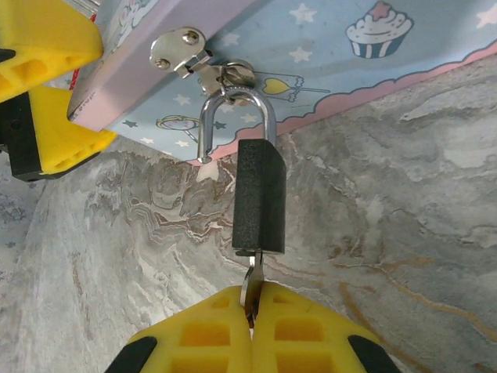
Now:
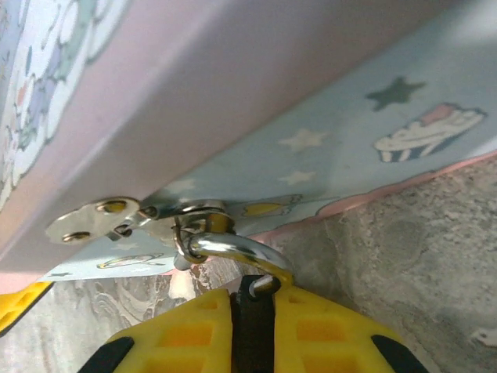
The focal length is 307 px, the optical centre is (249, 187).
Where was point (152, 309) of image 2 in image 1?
[180, 196]
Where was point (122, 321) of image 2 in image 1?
[153, 216]
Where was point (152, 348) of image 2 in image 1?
on the gripper
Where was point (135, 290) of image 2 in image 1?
[167, 189]
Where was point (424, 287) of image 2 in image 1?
[375, 103]
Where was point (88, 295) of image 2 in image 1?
[123, 211]
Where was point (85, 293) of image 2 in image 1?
[121, 210]
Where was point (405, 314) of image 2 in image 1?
[363, 123]
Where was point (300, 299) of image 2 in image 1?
on the gripper
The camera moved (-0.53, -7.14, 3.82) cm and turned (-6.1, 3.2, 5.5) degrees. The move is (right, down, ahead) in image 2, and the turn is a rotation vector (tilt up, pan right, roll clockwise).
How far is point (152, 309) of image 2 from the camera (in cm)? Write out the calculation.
Same point in image 1: (180, 196)
Lens distortion: small
Corrected for the turn = (180, 196) rotated by (6.1, -3.2, -5.5) degrees = (161, 171)
Disparity in y = 171 - 309 = -138 px
Pixels from centre = 171 - 187 = -16 px
Depth = (focal length · move down - pixels from centre · move ahead) / disparity = (307 · (-7.14) - (-16) · 3.82) / (-138) = (-2191.98 - (-61.12)) / (-138) = -2130.86 / (-138) = 15.4 cm
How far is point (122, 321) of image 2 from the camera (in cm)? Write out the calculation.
Same point in image 1: (153, 216)
Lens distortion: small
Corrected for the turn = (153, 216) rotated by (6.1, -3.2, -5.5) degrees = (136, 194)
Disparity in y = 194 - 321 = -127 px
Pixels from centre = 194 - 187 = 7 px
Depth = (focal length · move down - pixels from centre · move ahead) / disparity = (307 · (-7.14) - 7 · 3.82) / (-127) = (-2191.98 - 26.74) / (-127) = -2218.72 / (-127) = 17.5 cm
